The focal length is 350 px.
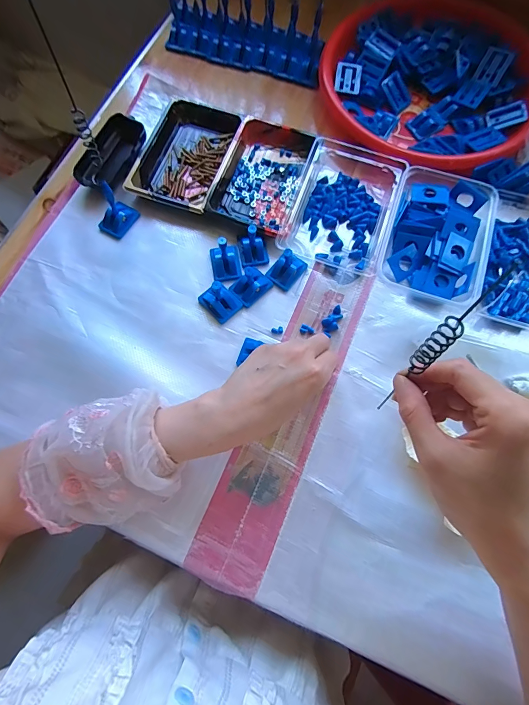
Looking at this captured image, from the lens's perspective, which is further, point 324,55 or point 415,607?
point 324,55

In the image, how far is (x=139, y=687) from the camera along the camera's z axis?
0.277m

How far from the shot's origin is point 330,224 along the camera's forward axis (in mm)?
450

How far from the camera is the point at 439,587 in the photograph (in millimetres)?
331

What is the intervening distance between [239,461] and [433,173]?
40.9 centimetres

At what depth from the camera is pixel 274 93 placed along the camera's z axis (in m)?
0.545

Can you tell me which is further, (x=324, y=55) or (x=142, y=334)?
(x=324, y=55)

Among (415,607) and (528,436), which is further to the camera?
(415,607)

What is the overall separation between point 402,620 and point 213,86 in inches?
28.73

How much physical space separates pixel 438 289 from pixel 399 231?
0.085 metres

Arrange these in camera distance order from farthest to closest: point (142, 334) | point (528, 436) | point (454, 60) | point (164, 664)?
point (454, 60)
point (142, 334)
point (164, 664)
point (528, 436)

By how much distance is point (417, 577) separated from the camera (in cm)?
33.5

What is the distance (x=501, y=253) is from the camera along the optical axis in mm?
428

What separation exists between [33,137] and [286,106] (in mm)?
827

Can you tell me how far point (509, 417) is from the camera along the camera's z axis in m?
0.198

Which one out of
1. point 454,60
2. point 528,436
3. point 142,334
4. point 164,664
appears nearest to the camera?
point 528,436

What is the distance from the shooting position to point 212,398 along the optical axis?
0.311m

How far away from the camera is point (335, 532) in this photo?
34.7 centimetres

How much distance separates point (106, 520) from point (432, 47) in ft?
2.363

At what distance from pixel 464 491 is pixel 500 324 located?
0.273 m

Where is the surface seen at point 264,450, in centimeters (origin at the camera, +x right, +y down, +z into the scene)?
(0.0, 10.1, 36.5)

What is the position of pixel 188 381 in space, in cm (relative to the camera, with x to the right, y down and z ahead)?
(-8.5, 3.2, 39.5)

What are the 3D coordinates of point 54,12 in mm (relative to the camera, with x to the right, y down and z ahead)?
(-502, -813, 848)
